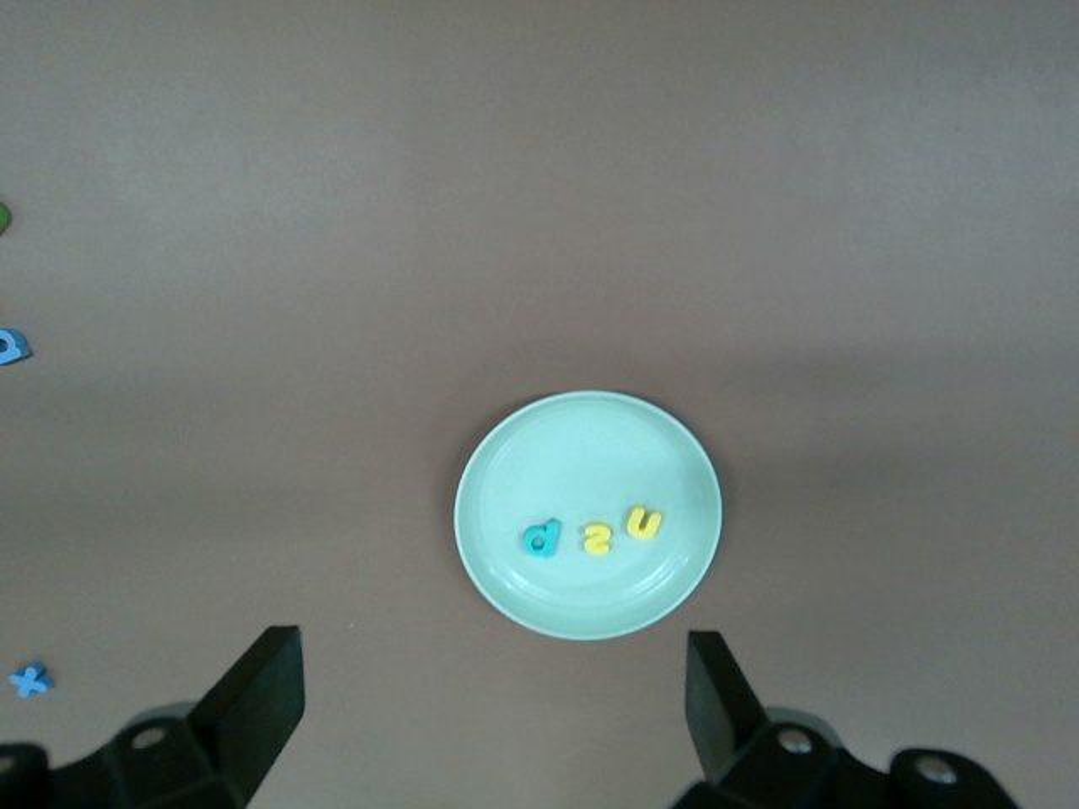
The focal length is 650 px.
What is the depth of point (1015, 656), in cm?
54.0
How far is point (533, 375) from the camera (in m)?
0.482
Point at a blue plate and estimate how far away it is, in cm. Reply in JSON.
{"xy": [567, 487], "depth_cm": 49.9}
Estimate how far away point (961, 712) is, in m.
0.552
